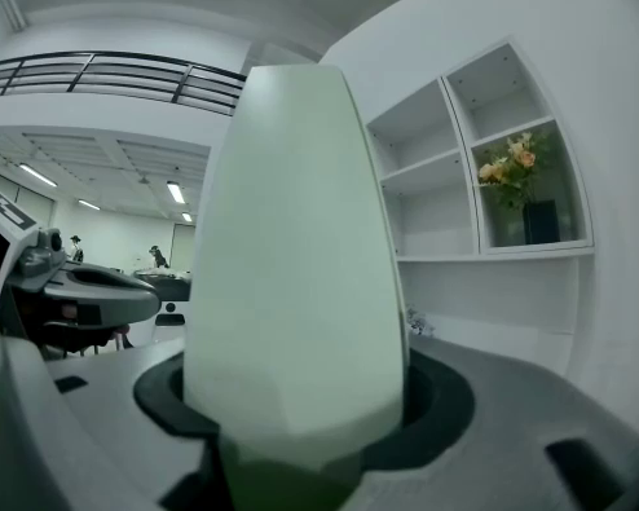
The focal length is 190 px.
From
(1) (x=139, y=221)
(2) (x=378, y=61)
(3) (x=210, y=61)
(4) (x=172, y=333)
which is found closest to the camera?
(4) (x=172, y=333)

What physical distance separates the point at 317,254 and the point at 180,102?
9.682ft

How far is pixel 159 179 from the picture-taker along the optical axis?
8.619ft

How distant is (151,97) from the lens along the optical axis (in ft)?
4.540

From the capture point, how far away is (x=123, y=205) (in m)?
3.355

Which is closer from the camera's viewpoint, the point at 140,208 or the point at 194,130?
the point at 194,130

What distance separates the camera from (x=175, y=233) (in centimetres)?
470.8

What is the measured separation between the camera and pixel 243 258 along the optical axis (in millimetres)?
62

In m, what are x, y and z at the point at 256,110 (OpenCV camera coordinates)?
(-0.033, -0.079, 0.086)

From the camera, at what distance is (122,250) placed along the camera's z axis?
12.564 feet

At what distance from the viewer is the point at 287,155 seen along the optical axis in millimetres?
77

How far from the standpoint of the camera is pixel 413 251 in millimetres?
870

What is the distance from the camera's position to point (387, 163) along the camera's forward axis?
0.884 m

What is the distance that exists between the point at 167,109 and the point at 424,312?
9.248 ft

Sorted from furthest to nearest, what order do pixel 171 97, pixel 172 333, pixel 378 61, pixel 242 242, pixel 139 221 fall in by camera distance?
pixel 139 221 > pixel 171 97 > pixel 378 61 > pixel 172 333 > pixel 242 242

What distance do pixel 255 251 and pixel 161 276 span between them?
123.0 centimetres

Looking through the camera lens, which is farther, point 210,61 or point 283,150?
point 210,61

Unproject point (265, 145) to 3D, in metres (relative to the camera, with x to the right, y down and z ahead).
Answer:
(-0.024, -0.050, 0.079)

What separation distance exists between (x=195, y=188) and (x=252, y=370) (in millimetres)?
4153

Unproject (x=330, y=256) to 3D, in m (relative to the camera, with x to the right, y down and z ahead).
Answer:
(0.004, 0.000, 0.063)

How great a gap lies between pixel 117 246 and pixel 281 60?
6.186 m

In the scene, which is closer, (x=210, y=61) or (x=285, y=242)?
(x=285, y=242)

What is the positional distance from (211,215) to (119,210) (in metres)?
6.284
